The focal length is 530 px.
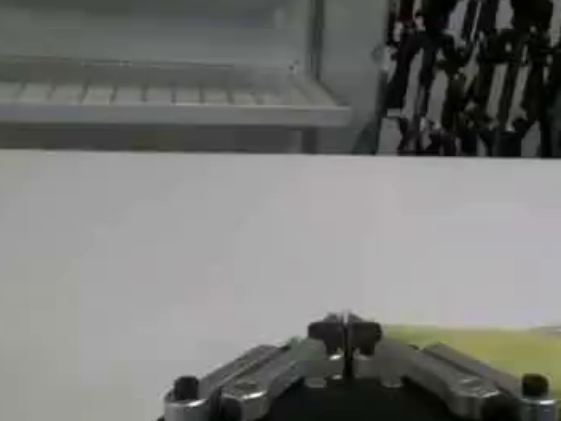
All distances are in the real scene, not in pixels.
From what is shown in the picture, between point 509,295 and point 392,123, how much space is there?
1.01 meters

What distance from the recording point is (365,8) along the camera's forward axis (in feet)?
3.35

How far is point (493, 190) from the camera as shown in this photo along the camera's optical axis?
0.56 meters

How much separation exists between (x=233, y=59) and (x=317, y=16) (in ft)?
0.80

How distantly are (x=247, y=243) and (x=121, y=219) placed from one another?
0.11m

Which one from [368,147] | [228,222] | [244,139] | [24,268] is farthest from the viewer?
[244,139]

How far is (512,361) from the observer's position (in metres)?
0.28

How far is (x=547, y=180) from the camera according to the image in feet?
1.99

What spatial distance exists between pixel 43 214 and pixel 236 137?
100.3 cm

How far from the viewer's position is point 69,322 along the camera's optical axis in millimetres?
318

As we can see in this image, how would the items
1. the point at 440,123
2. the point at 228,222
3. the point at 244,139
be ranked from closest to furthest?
the point at 228,222, the point at 440,123, the point at 244,139

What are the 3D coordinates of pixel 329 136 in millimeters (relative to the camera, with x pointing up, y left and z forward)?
(217, -144, 1532)

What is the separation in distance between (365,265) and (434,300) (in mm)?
61

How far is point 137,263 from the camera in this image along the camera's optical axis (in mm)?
382

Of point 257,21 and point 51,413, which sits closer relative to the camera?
point 51,413

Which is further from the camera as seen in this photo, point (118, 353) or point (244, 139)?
point (244, 139)

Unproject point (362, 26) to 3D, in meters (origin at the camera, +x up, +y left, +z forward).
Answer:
(0.371, -0.166, 1.045)

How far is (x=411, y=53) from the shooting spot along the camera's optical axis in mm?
1273

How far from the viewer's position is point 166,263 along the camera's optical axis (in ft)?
1.26

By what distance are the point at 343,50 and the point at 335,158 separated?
0.63 m

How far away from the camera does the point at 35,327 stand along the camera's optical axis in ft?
1.02

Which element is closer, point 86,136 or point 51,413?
point 51,413

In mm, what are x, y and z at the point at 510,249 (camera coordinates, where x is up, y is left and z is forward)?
(-33, -197, 439)
